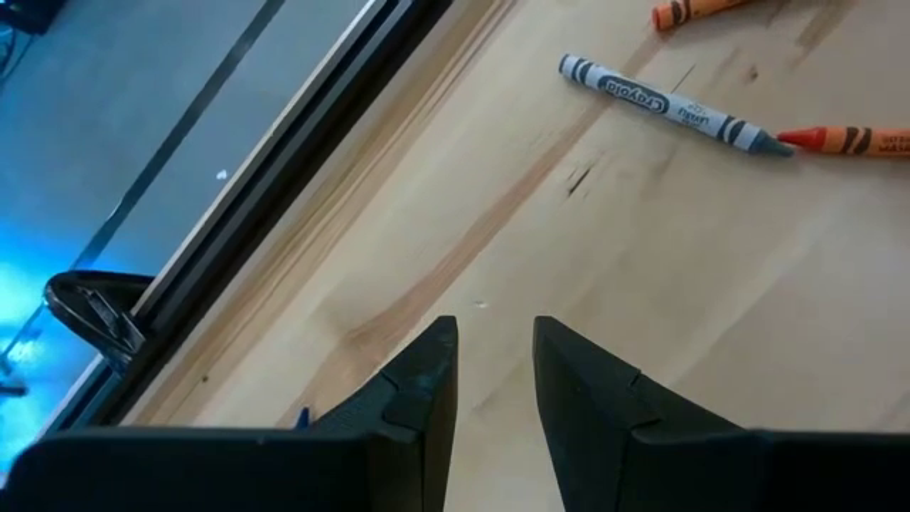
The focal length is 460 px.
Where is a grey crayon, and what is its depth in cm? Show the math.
Position in the image: (668, 108)
Endpoints: (561, 63), (789, 154)
Span in pixels = sqrt((789 - 561)^2 + (154 - 63)^2) = 245 px
True span: about 9.2 cm
Depth = focal length * true span / span in pixels = 460 * 9.2 / 245 = 17.3 cm
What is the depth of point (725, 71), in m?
0.173
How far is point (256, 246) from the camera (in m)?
0.242
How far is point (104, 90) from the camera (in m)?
1.830
